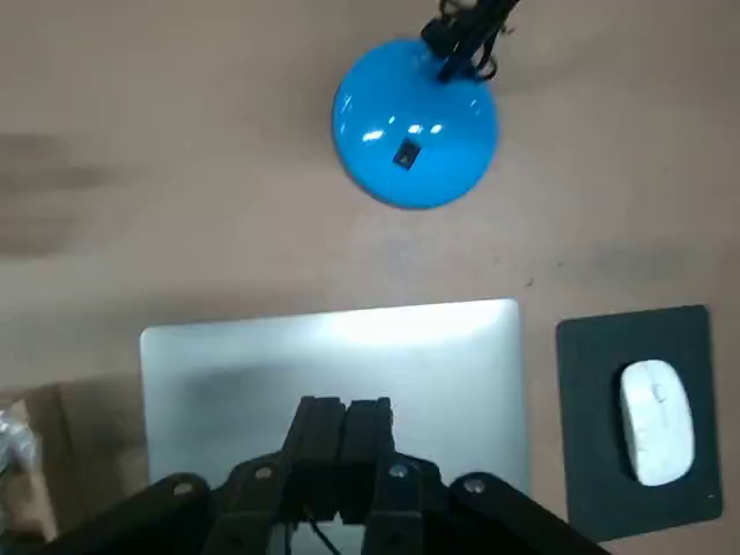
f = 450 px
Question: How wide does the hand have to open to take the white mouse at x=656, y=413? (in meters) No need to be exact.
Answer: 0.06 meters

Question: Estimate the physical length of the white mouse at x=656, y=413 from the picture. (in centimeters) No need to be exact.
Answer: 11 centimeters

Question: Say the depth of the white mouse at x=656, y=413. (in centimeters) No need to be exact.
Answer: 39 centimeters

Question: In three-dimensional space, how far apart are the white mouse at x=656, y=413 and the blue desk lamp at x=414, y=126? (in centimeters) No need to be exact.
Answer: 33 centimeters

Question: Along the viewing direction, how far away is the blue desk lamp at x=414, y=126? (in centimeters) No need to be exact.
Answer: 36 centimeters

